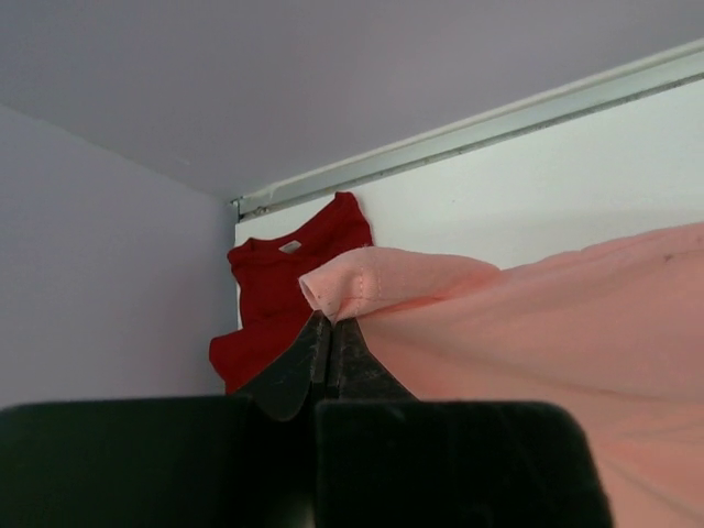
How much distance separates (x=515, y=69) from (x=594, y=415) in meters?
0.310

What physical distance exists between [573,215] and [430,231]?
0.140 meters

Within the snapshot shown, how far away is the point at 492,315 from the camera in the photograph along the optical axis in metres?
0.312

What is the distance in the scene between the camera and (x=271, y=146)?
0.500m

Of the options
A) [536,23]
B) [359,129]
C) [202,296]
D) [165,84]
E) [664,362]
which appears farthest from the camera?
[202,296]

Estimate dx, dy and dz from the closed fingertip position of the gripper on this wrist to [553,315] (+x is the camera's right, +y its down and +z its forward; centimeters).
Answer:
(15.4, 1.7, 16.9)

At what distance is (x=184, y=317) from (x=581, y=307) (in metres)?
0.419

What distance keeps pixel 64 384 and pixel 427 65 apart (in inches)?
16.97

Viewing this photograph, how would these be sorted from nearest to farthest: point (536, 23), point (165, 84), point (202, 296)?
point (536, 23)
point (165, 84)
point (202, 296)

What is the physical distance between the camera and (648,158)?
0.383 metres

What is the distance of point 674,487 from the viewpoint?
287 mm

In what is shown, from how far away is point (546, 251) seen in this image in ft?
1.336

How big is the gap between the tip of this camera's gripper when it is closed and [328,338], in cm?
3.4

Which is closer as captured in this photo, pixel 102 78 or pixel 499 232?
pixel 102 78

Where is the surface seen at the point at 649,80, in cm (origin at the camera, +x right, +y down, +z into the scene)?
(27.4, -17.6, 39.6)

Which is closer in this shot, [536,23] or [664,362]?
[664,362]

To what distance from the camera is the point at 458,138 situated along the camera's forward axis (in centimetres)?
47.6

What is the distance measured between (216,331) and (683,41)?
57.4 cm

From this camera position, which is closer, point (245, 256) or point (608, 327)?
point (608, 327)

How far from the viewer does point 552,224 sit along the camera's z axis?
1.342ft

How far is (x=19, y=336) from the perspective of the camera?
0.354 m

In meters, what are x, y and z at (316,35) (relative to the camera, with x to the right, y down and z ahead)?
(-0.031, -0.187, 0.340)

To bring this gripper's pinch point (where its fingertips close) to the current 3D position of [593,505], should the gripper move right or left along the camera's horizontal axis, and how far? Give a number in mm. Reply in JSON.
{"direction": "right", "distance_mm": 22}

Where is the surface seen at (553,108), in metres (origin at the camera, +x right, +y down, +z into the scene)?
(0.201, -0.164, 0.432)

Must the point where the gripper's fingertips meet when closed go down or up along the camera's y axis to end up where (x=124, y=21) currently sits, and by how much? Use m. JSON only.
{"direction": "up", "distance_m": 0.197}

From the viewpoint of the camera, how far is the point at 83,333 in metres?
0.400

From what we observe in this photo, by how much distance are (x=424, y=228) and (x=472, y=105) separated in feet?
0.455
